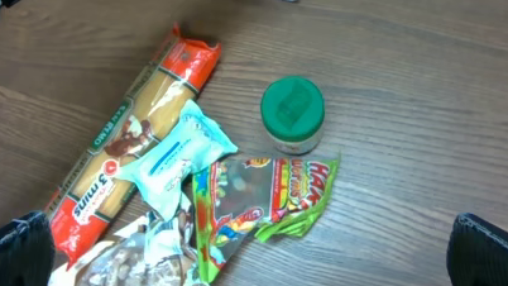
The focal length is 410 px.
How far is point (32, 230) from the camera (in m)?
0.087
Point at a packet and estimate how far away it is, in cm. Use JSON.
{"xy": [264, 194], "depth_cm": 41.6}
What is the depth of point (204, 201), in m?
0.451
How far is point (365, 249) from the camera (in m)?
0.434
